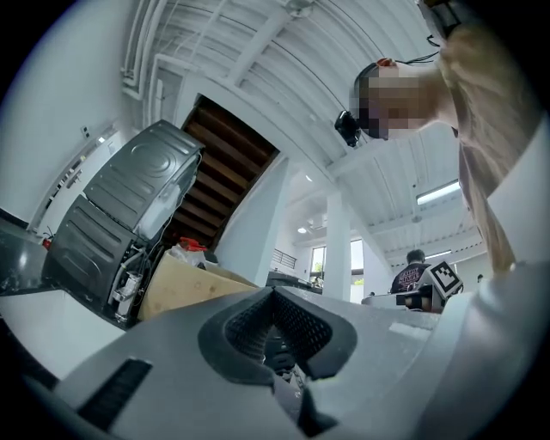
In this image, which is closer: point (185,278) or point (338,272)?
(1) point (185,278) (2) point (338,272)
1
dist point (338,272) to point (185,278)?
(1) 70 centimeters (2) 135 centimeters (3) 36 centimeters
2
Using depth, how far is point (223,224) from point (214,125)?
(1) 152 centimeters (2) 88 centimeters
1
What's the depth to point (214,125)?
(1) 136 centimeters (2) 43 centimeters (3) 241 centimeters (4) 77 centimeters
1
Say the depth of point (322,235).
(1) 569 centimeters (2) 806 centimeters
1
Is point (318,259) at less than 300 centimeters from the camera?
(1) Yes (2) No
2
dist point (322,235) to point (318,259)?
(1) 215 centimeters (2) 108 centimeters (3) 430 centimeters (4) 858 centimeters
2
